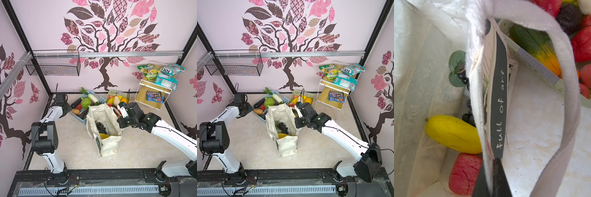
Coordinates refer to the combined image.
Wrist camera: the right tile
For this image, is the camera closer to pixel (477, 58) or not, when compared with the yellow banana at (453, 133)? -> Yes.
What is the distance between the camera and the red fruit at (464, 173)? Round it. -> That's 26cm.
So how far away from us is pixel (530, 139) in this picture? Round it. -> 29cm from the camera.
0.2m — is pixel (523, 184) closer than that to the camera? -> No.
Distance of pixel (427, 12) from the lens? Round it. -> Close to 17cm.
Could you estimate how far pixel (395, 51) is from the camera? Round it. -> Close to 16cm.
